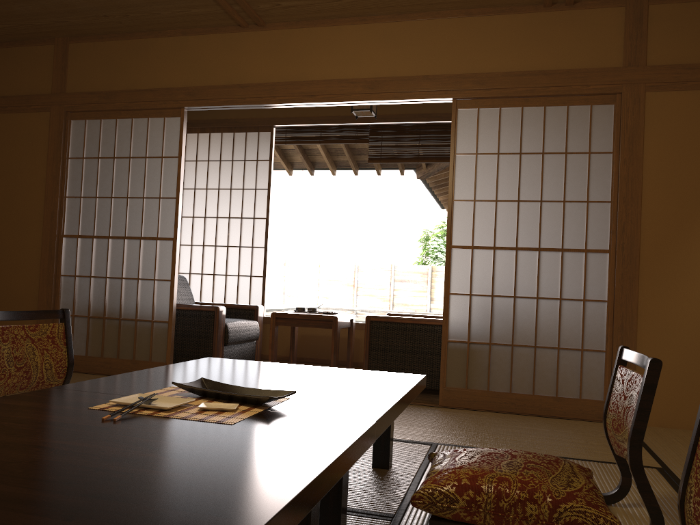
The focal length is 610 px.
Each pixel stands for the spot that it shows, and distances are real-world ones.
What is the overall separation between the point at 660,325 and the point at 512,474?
214 cm

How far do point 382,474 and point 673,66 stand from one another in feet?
9.45

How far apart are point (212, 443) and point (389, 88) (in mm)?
3127

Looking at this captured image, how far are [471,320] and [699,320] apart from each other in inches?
122

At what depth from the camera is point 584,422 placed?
3.48 meters

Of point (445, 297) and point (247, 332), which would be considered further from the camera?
point (247, 332)

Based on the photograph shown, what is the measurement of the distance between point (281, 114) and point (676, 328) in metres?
3.99

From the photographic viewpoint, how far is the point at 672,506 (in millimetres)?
2082

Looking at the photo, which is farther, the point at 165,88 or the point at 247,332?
the point at 247,332

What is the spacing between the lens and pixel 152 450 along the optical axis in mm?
1184

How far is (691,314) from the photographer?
3439mm

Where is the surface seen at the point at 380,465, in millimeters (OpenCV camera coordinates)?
(119, 747, 2366)

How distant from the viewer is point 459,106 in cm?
384

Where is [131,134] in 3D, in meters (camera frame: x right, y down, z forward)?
(-1.60, -1.03, 4.44)

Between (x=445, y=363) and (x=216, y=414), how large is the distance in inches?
96.7

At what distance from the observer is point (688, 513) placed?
1174 mm

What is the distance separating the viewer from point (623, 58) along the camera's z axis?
3.58 m

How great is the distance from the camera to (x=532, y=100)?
12.2 feet

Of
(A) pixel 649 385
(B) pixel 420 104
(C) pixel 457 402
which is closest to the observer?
(A) pixel 649 385

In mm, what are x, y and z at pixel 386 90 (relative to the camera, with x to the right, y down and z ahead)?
(237, -1191, 3921)

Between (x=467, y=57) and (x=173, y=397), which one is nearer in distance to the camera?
(x=173, y=397)

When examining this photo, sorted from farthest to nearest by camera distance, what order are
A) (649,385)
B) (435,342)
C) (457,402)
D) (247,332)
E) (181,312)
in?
(247,332)
(181,312)
(435,342)
(457,402)
(649,385)

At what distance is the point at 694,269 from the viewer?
136 inches
